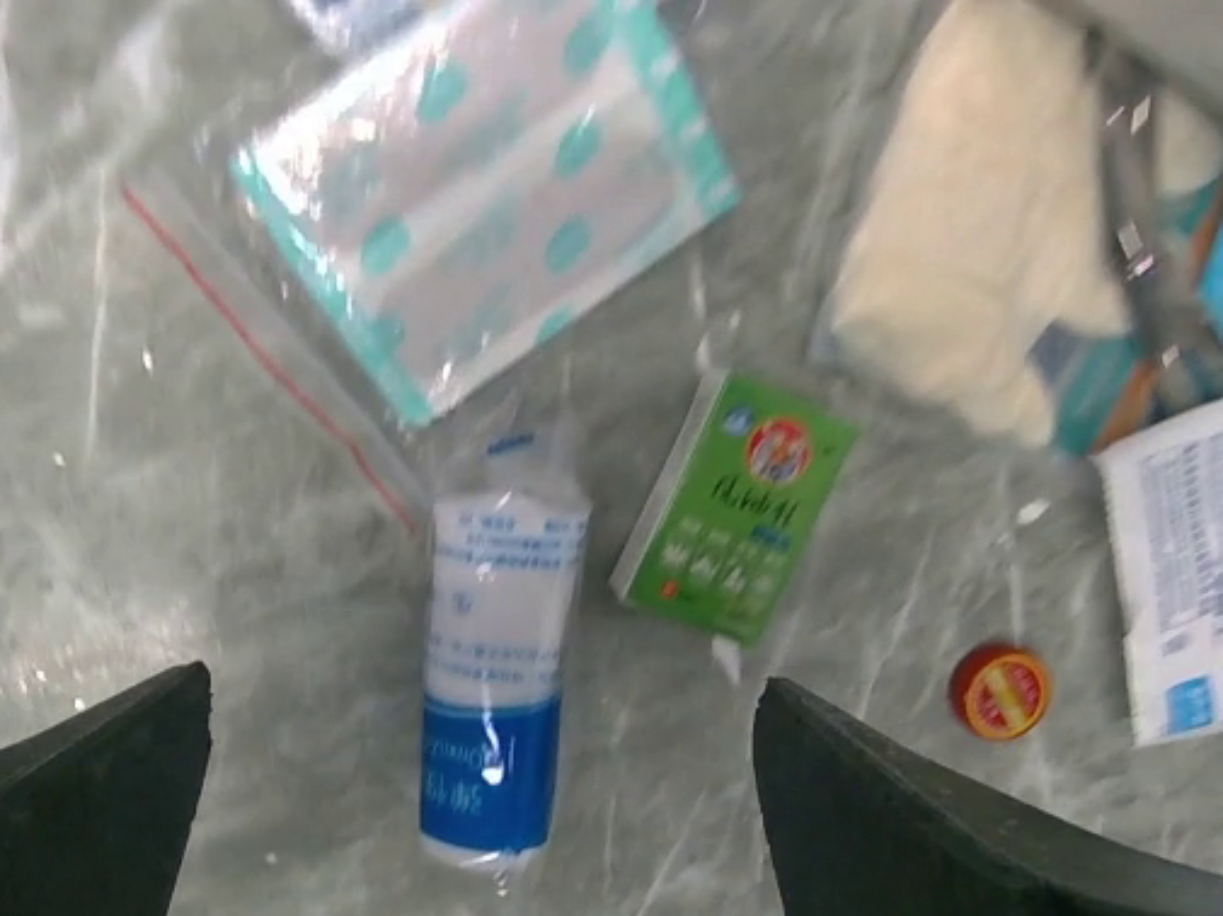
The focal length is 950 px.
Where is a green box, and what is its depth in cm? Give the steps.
Position in the image: (739, 497)
Opposite edges: (682, 620), (786, 393)
Apparent size = √((786 - 682)² + (620 - 393)²) = 250 px
Real size ≈ 5.6 cm
Depth = focal length × real size / apparent size = 950 × 5.6 / 250 = 21.3 cm
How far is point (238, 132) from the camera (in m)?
0.198
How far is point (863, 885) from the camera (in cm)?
10.1
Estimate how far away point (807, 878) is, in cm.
12.0
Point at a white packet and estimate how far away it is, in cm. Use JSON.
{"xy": [1202, 488], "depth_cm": 22.3}
